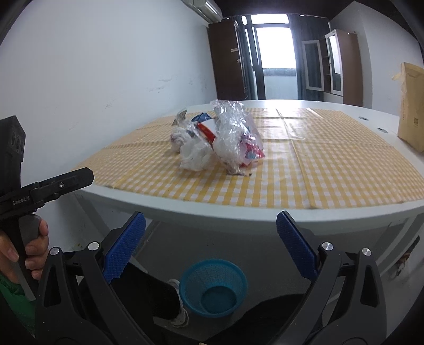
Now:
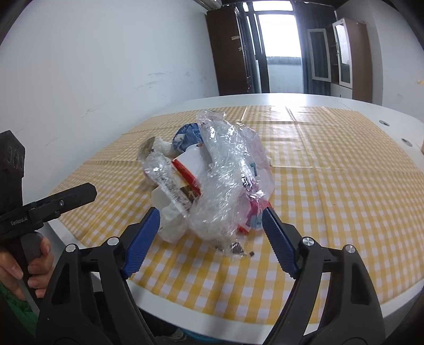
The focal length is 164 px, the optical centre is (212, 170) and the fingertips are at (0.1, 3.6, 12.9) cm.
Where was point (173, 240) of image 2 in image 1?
[199, 168]
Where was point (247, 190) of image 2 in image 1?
[244, 137]
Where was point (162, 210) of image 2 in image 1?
[195, 145]
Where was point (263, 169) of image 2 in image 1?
[254, 133]
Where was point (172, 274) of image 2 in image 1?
[197, 188]
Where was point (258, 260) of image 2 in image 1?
[254, 177]
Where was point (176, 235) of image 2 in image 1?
[201, 164]
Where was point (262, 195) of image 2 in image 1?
[254, 143]
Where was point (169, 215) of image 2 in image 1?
[199, 147]
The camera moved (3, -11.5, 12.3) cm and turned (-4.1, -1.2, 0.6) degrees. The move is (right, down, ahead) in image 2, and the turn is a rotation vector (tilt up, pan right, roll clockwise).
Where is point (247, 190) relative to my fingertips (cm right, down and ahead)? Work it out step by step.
In image 1: (244, 137)
Lens distortion: small
With the camera's turn undone = (244, 137) rotated by (4.1, 1.2, -0.6) degrees = (248, 124)
Shift in y = 124 - 190 = -66 px
Pixels from centre = 124 - 170 = -46 px
Depth = (focal length * move down - pixels from centre * move ahead) / shift = (164 * (-11.5) - (-46) * 12.3) / (-66) = (-1886 - (-565.8)) / (-66) = -1320.2 / (-66) = 20.0 cm
Right of the camera = (x - centre x) * depth / focal length = (247 - 212) * 20.0 / 164 = 4.3 cm
Down from the camera = (y - centre y) * depth / focal length = (190 - 170) * 20.0 / 164 = 2.4 cm
From the fingertips = (right, down, depth) - fingertips = (4.3, 2.4, 20.0) - (0.1, 3.6, 12.9) = (4.2, -1.2, 7.1) cm
Between the fingers? no
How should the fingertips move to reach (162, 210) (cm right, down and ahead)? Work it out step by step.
In image 1: (195, 145)
Lens distortion: small
With the camera's turn undone = (195, 145) rotated by (4.1, 1.2, -0.6) degrees = (198, 133)
Shift in y = 133 - 210 = -77 px
Pixels from centre = 133 - 170 = -37 px
Depth = (focal length * move down - pixels from centre * move ahead) / shift = (164 * (-11.5) - (-37) * 12.3) / (-77) = (-1886 - (-455.1)) / (-77) = -1430.9 / (-77) = 18.6 cm
Right of the camera ≈ -6.0 cm
Down from the camera ≈ 4.9 cm
From the fingertips = (right, down, depth) - fingertips = (-6.0, 4.9, 18.6) - (0.1, 3.6, 12.9) = (-6.1, 1.3, 5.7) cm
Between the fingers? no
